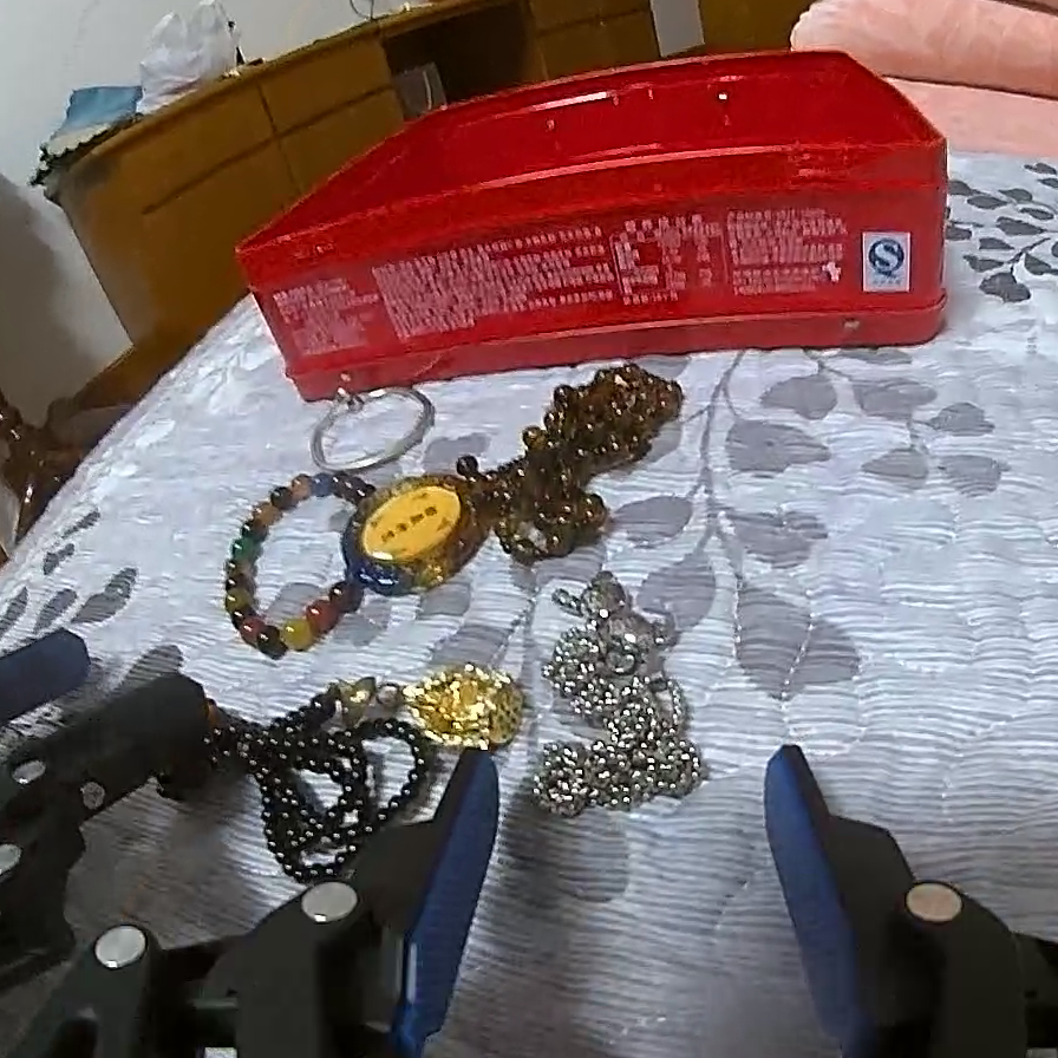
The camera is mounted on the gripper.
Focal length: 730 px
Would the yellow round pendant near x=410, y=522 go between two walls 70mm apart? Yes.
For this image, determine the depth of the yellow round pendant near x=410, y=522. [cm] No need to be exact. 18cm.
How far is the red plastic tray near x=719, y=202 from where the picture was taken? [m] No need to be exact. 0.19m.
